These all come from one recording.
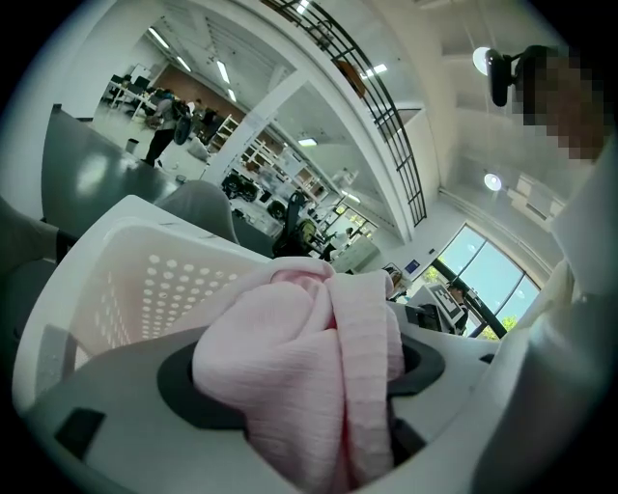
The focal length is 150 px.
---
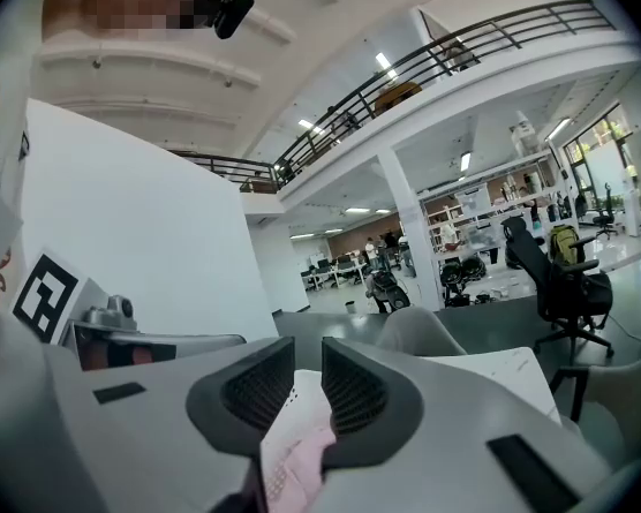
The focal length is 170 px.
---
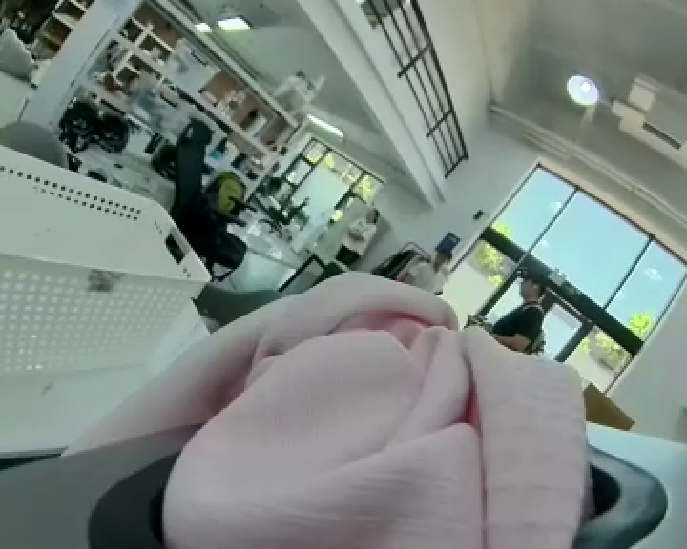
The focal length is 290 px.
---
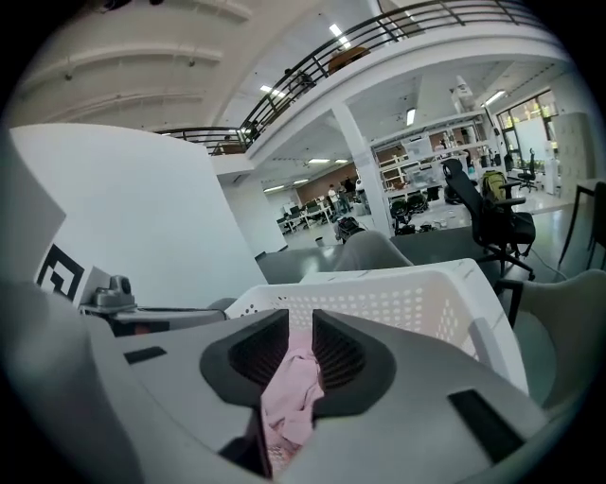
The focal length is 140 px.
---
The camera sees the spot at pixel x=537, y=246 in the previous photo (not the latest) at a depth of 4.52 metres.
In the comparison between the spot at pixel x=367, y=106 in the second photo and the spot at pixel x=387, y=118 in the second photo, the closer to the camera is the spot at pixel x=387, y=118 in the second photo.
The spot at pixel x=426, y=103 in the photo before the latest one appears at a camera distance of 3.93 metres.
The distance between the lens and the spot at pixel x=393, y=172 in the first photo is 2.67 metres.
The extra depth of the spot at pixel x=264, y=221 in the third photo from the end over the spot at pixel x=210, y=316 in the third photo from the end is 3.44 metres.
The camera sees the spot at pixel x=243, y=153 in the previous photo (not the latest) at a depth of 3.14 metres.
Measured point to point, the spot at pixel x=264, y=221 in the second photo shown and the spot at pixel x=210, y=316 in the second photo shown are 3.77 metres apart.
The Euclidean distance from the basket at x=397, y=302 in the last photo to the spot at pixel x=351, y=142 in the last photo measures 2.45 metres.
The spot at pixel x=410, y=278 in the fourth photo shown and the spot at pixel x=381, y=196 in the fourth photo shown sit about 2.30 metres from each other.
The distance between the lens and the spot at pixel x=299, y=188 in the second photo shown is 3.33 metres.
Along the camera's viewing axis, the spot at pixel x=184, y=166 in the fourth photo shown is 0.96 metres out.
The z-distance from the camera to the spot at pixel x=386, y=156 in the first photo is 2.39 metres.
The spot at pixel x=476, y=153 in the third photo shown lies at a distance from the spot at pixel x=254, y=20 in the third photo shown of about 4.62 metres.
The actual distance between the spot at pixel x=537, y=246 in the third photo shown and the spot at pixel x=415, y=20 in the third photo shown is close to 4.19 metres.
